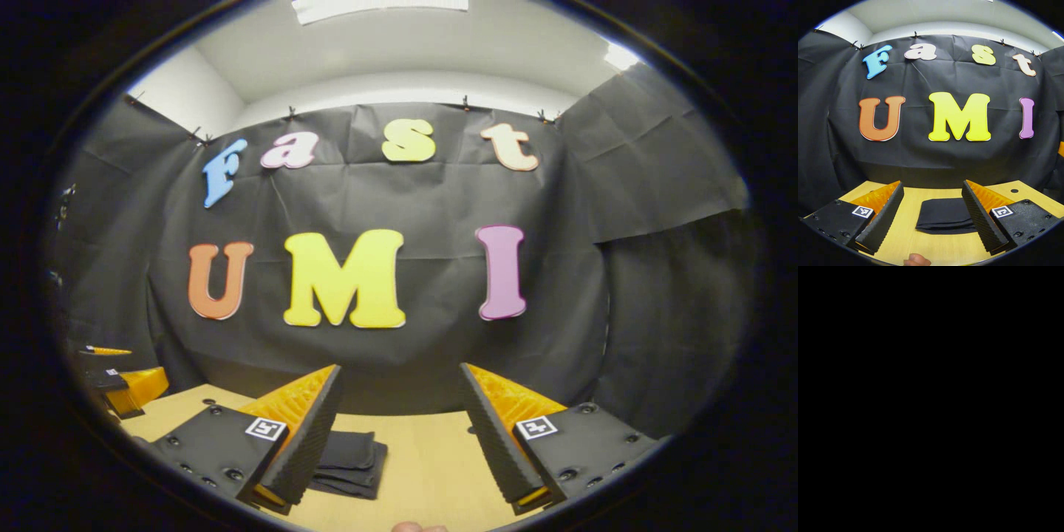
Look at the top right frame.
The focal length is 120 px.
<question>Estimate how far from the lens the surface at (x=848, y=96) is.</question>
<answer>Relative to the camera, the surface at (x=848, y=96) sits at a depth of 67.5 cm.</answer>
<question>Depth to the surface at (x=978, y=121), please.</question>
<answer>By my estimate, the surface at (x=978, y=121) is 64.4 cm from the camera.</answer>
<question>Let me know whether the surface at (x=1010, y=139) is farther from the camera than 100 cm. (Y/N)</question>
<answer>N.</answer>
<question>how far away is the surface at (x=965, y=141) from the camera in this shot</question>
<answer>The camera is separated from the surface at (x=965, y=141) by 64.8 cm.</answer>
<question>What depth does the camera see the surface at (x=905, y=96) at?</question>
<answer>The camera's distance to the surface at (x=905, y=96) comes out to 67.0 cm.</answer>
